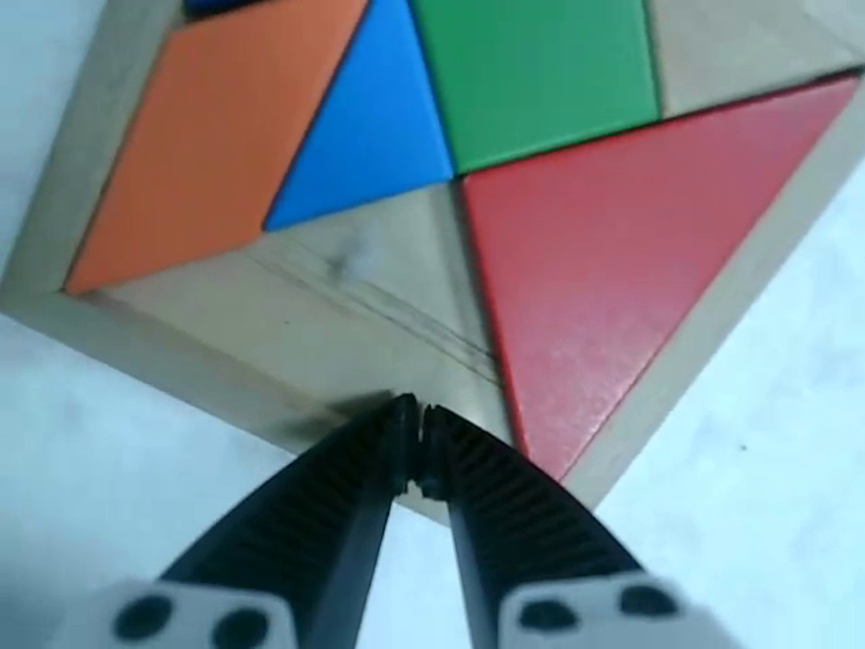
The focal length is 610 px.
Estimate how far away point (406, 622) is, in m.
0.162
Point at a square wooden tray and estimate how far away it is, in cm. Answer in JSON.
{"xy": [177, 354], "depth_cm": 13.5}
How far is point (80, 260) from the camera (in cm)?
12.3
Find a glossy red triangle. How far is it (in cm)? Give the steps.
Position in the image: (635, 258)
Edge pixels: (541, 156), (710, 282)
Size in the image = sqrt((710 - 541)**2 + (282 - 156)**2) = 211 px
Actual size ~ 4.7 cm
Depth = focal length * actual size / size in the image = 610 * 4.7 / 211 = 13.6 cm
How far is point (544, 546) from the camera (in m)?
0.089
